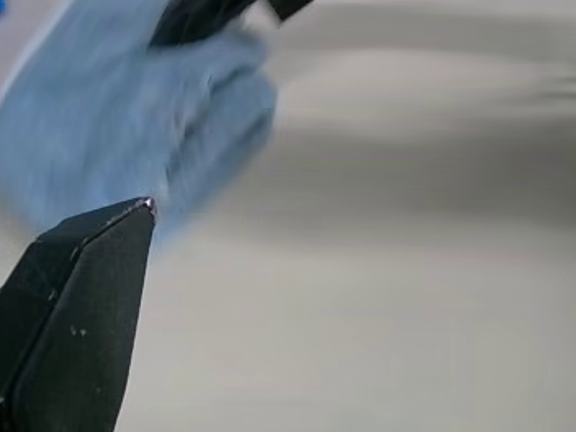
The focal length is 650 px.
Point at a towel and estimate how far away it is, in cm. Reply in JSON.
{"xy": [107, 120], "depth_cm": 34.1}
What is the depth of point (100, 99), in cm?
34.5
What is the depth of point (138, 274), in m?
0.095
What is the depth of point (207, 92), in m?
0.342
